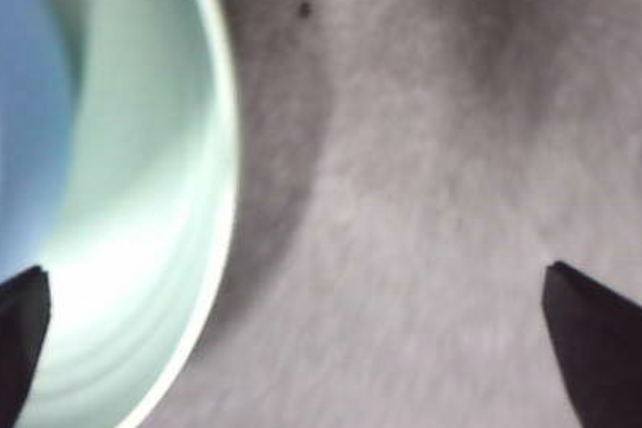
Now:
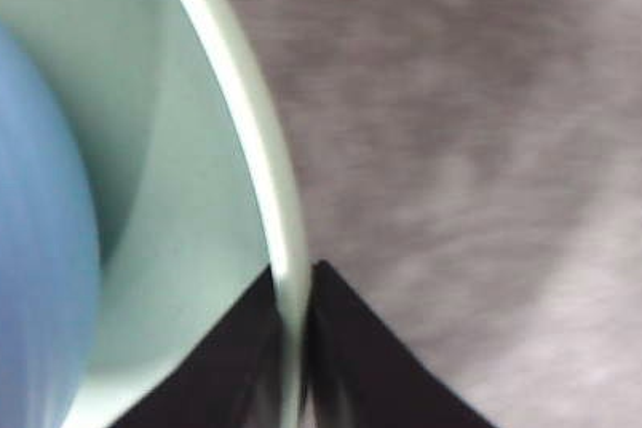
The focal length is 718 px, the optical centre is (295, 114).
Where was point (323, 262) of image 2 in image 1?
on the gripper
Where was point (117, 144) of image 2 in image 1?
out of view
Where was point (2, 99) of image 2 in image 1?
out of view
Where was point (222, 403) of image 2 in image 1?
on the gripper
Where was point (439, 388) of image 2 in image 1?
on the gripper
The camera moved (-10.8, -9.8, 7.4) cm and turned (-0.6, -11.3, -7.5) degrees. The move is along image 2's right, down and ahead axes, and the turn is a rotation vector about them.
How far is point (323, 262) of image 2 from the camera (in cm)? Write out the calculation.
Same point in image 1: it moves with the camera, so can't triangulate
Estimated depth ~ 12.1 cm
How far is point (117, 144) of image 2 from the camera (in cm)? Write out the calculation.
Same point in image 1: out of view, so can't triangulate
Estimated depth ~ 15.1 cm
